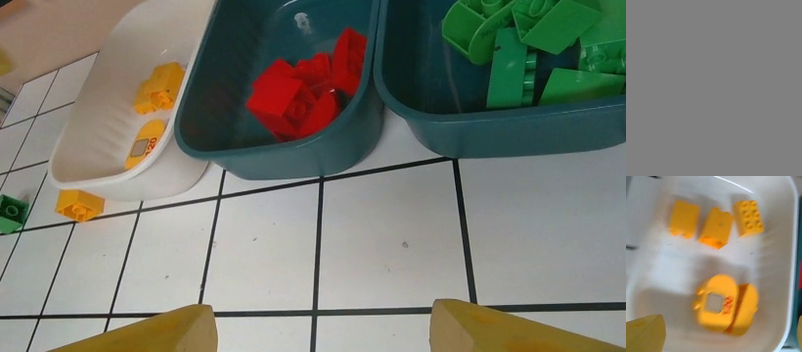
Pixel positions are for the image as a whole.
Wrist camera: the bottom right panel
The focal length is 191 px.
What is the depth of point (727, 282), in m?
0.22
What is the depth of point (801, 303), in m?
0.29
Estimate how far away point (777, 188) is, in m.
0.26
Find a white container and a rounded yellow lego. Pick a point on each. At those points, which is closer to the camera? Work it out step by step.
White container: pixel (789, 201), depth: about 25.0 cm
Rounded yellow lego: pixel (724, 303), depth: about 21.1 cm
Comparison: 21.1 < 25.0
Closer: rounded yellow lego
